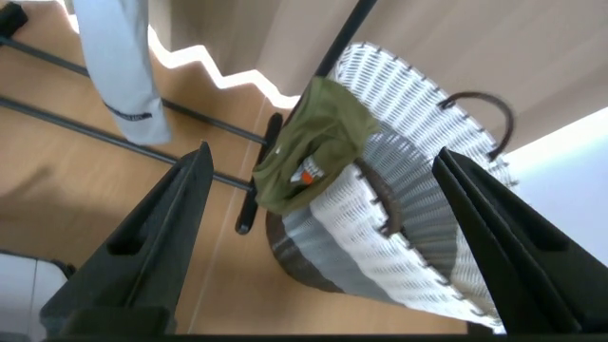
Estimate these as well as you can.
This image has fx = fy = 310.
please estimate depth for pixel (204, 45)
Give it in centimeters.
84.3 centimeters or so.

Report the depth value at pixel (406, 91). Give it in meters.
0.638 meters from the camera.

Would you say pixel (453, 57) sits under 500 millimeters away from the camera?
No.

